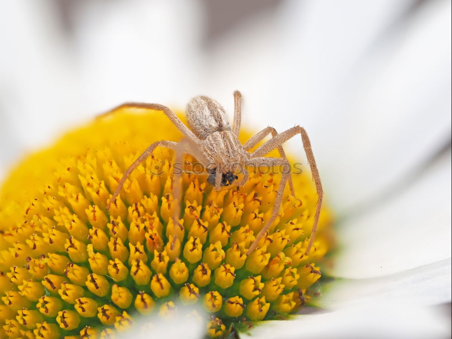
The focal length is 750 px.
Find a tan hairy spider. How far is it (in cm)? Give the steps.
Location: (226, 150)
Endpoints: (110, 110), (322, 190)
Size in pixels = sqrt((322 - 110)**2 + (190 - 110)**2) = 227 px
Physical size ~ 1.1 cm
Distance = focal length * physical size / size in pixels = 750 * 1.1 / 227 = 3.6 cm
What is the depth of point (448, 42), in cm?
4.4
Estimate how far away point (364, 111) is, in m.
0.047
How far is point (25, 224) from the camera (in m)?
0.035
